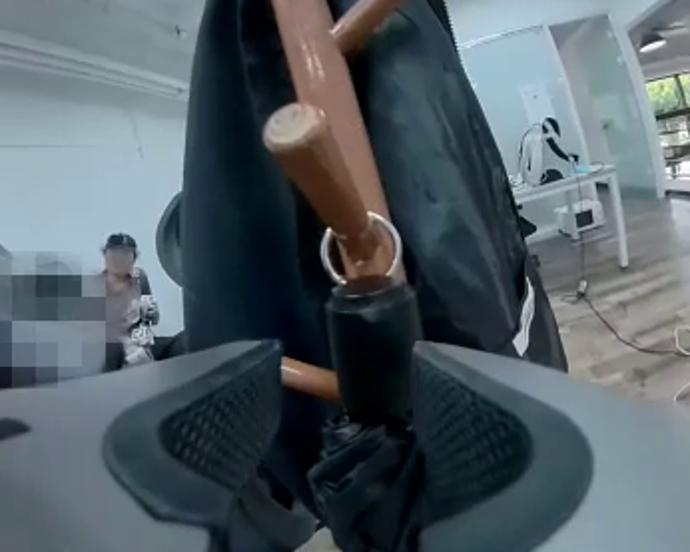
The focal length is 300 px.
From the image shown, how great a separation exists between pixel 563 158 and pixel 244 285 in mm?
2594

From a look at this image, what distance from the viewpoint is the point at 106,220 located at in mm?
2501

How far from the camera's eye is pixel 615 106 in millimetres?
2602

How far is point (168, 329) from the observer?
10.035ft

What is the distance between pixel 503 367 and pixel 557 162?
2633 mm

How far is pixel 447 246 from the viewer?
0.524ft

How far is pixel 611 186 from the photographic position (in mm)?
1733

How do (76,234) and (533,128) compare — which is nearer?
(533,128)

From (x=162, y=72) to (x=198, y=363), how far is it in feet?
13.095

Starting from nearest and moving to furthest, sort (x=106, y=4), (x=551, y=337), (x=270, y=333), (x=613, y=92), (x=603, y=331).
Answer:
(x=551, y=337), (x=270, y=333), (x=603, y=331), (x=106, y=4), (x=613, y=92)

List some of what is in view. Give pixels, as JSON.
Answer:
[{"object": "low peg", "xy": [328, 180]}, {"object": "ring", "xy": [365, 252]}]

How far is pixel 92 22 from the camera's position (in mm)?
1737

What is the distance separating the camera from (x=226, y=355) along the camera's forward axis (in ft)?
0.271

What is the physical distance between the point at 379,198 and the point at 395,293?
57mm

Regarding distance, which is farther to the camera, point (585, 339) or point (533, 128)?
point (533, 128)

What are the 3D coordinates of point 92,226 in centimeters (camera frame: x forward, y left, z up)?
(237.6, 240.5, 35.4)

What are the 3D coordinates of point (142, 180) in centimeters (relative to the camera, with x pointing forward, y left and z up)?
(282.5, 223.2, 94.9)

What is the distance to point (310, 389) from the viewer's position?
0.188 m
